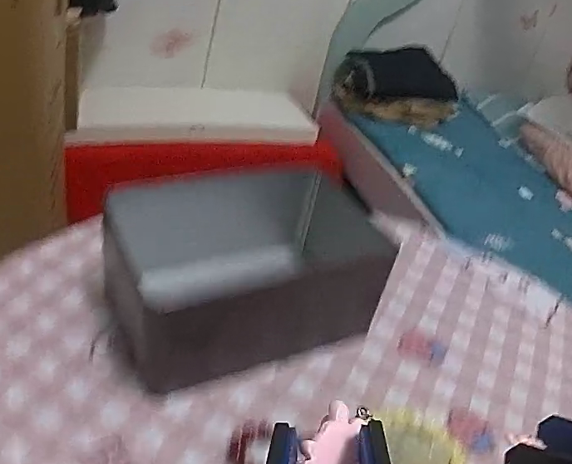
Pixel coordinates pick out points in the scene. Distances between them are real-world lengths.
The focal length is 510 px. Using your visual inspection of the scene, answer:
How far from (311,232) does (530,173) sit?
4.314ft

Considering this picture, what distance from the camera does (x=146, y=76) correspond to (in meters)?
1.493

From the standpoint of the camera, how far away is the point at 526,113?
1.522 m

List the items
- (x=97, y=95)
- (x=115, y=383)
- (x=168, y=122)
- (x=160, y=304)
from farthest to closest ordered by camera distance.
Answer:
1. (x=97, y=95)
2. (x=168, y=122)
3. (x=115, y=383)
4. (x=160, y=304)

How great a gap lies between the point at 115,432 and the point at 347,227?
0.589 ft

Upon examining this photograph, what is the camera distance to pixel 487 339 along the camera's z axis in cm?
33.4

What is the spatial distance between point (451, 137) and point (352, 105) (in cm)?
31.3

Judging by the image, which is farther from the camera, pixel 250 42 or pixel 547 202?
pixel 250 42

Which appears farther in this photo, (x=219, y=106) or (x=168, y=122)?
(x=219, y=106)

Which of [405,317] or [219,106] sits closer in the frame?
[405,317]

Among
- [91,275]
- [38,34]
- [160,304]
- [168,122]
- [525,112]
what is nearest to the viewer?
[160,304]

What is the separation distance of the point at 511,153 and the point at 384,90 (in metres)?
0.479

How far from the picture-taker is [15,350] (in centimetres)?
25.6

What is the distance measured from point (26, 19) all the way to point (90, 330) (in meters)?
0.599

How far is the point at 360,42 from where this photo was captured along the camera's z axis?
1.588m

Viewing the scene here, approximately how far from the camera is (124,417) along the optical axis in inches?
9.30

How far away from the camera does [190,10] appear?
1.417m

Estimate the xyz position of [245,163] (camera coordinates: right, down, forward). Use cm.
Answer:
(-10.7, -18.1, 135.4)

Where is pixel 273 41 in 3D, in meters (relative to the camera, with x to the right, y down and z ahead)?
(-0.046, -0.605, 1.547)

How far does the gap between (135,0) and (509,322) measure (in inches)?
54.35

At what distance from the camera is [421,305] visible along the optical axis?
13.85 inches

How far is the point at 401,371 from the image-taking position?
0.967ft

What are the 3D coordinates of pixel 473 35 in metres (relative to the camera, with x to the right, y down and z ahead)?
(0.652, -0.734, 1.683)
